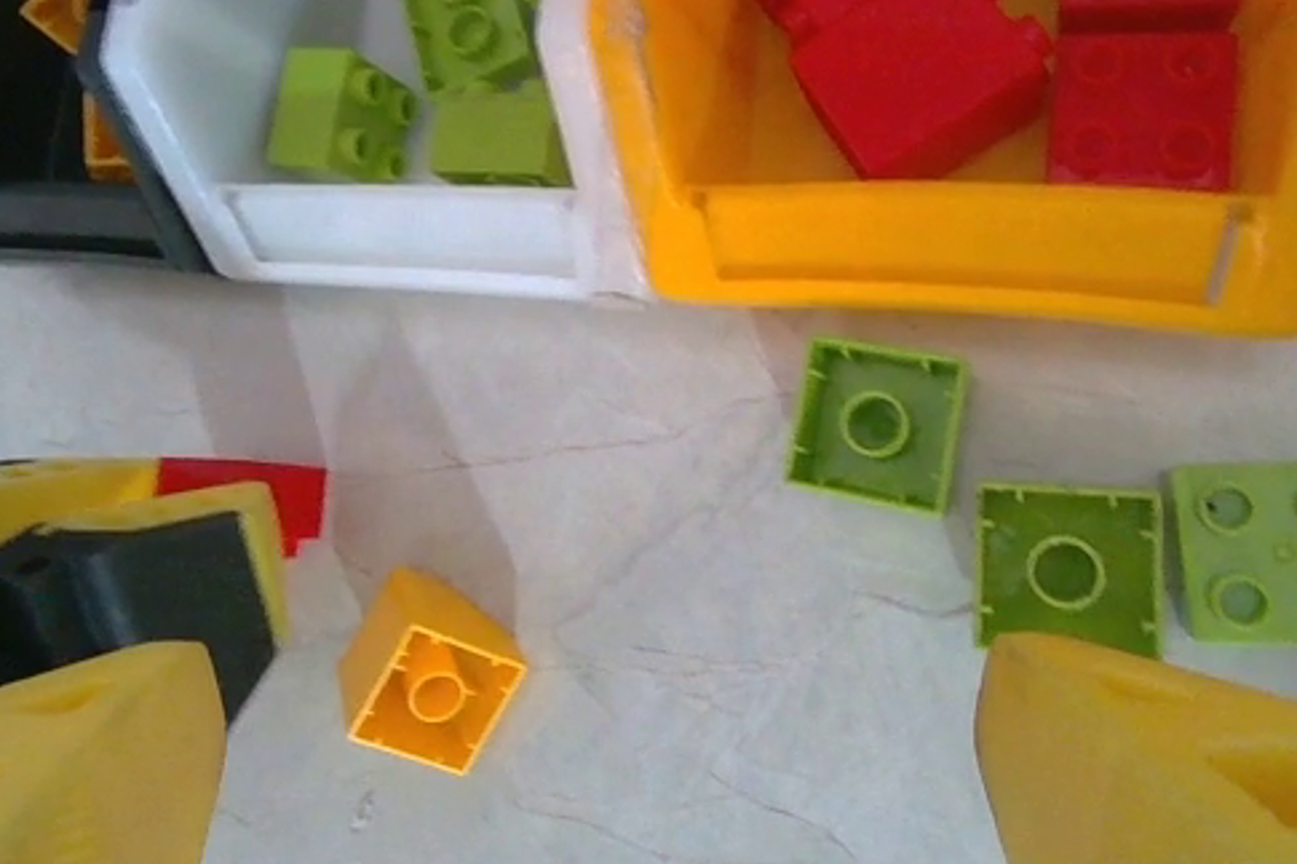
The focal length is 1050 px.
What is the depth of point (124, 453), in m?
0.321
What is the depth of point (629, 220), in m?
0.213
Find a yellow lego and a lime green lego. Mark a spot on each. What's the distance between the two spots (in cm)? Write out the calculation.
Yellow lego: at (434, 670), depth ≈ 24.1 cm
Lime green lego: at (1282, 541), depth ≈ 18.2 cm
Gap across the image ≈ 16.2 cm
Depth gap = 24.1 - 18.2 = 5.9 cm
Straight-line distance = √(gap across the image² + depth gap²) = √(16.2² + 5.9²) = 17.2 cm
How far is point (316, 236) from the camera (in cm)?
25.6
